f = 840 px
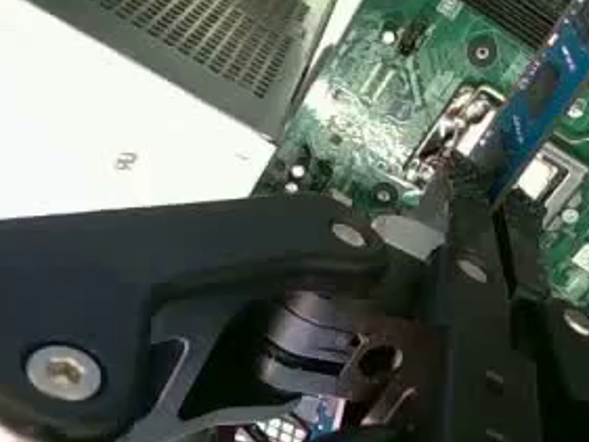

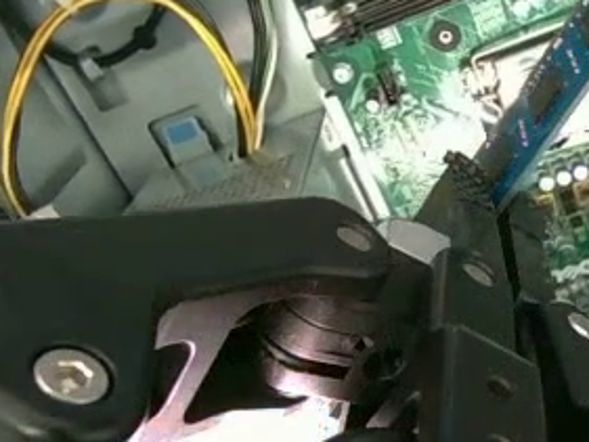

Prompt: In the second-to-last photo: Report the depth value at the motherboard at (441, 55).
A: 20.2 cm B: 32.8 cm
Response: B: 32.8 cm

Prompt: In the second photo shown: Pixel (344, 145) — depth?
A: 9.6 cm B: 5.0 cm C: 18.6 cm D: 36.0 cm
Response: D: 36.0 cm

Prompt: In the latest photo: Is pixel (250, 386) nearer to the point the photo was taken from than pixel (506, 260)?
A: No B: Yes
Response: B: Yes

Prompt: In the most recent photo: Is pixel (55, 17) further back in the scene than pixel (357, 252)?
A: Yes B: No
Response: A: Yes

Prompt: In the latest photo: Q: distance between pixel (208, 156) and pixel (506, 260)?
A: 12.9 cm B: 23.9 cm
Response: B: 23.9 cm

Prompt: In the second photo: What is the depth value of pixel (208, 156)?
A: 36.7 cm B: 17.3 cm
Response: A: 36.7 cm

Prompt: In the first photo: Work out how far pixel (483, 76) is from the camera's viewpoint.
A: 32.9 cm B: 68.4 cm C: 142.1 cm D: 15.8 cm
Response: A: 32.9 cm

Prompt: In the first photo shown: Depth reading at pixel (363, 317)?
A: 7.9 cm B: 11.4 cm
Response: B: 11.4 cm

